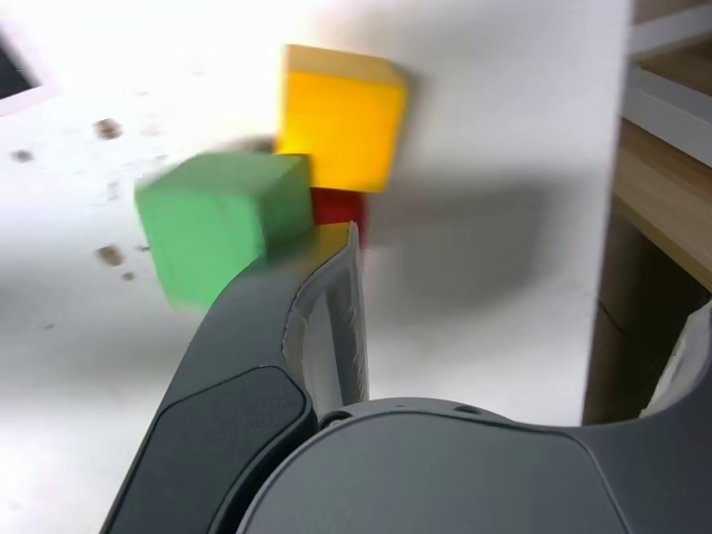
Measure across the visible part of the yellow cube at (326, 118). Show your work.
True size: about 4.1 cm
Opposite edges: (281, 112), (401, 130)
Apparent size = sqrt((401 - 281)^2 + (130 - 112)^2) = 121 px
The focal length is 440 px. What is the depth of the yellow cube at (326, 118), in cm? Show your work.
Depth = focal length * true size / apparent size = 440 * 4.1 / 121 = 14.9 cm
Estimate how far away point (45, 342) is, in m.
0.244
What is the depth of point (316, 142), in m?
0.149
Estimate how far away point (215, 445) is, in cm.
6.4
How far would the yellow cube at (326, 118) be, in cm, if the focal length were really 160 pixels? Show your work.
Depth = focal length * true size / apparent size = 160 * 4.1 / 121 = 5.4 cm
